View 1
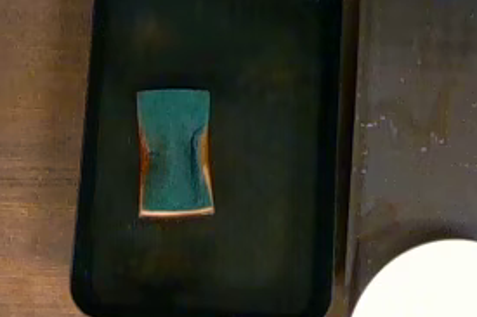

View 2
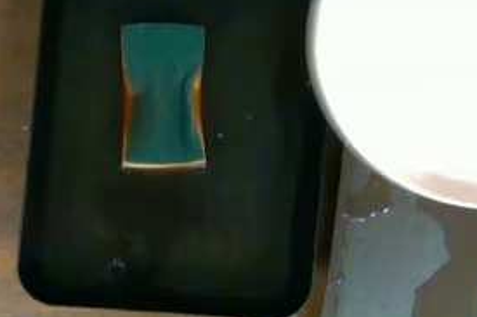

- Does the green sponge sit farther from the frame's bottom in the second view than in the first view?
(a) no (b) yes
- b
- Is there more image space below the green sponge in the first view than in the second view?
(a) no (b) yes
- a
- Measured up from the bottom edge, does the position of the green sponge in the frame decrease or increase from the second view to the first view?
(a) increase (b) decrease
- b
